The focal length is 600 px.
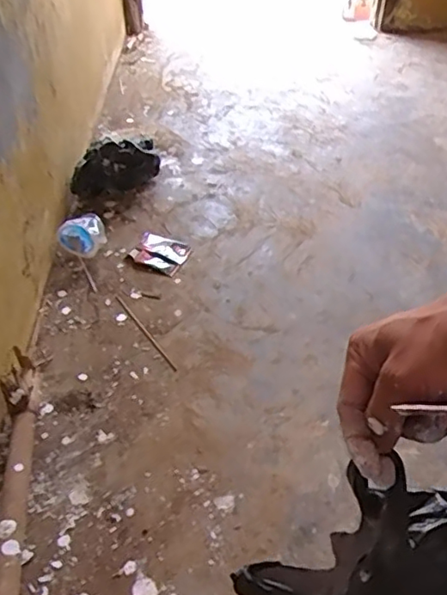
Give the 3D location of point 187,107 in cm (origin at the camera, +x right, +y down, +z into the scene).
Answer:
(-8.9, -47.7, 148.9)

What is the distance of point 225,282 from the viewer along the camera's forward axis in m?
1.003

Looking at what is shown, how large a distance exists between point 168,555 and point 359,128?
1.083 metres

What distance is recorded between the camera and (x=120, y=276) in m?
1.010

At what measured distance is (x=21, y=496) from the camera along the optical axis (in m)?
0.686

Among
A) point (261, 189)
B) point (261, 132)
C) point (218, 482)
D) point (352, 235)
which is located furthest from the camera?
point (261, 132)

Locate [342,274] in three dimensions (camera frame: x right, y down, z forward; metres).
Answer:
(0.202, -0.039, 1.007)

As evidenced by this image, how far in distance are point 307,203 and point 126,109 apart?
0.571m

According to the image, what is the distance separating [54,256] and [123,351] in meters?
0.236

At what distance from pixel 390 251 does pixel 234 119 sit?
59.7 cm

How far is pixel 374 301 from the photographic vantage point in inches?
38.07

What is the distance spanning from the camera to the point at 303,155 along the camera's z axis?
1.326m

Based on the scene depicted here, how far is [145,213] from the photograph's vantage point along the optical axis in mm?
1142

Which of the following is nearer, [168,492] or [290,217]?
[168,492]

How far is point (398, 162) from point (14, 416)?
3.165ft

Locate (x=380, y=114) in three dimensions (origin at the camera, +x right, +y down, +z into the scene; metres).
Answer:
(0.394, -0.459, 1.474)

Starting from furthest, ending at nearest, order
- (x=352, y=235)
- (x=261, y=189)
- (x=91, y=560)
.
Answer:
(x=261, y=189) → (x=352, y=235) → (x=91, y=560)

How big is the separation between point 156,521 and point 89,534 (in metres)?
0.075

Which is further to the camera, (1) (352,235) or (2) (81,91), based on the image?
(2) (81,91)

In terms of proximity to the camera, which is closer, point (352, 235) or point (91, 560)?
point (91, 560)

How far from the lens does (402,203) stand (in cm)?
118.0

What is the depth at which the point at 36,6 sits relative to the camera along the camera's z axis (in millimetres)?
971

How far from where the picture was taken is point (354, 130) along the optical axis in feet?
4.604
